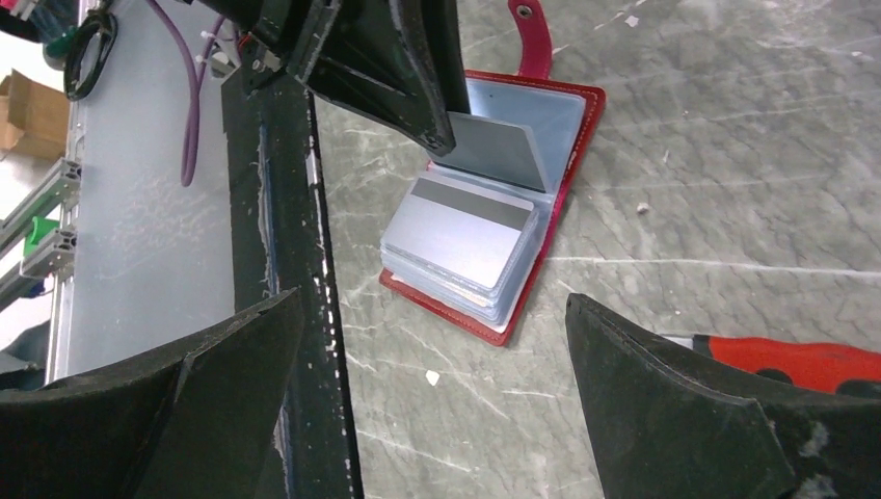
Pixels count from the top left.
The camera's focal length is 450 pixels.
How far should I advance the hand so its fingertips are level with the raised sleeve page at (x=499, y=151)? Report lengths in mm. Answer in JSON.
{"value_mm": 112}
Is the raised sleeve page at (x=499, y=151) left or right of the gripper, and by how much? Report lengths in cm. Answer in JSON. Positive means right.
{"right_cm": 3.2}
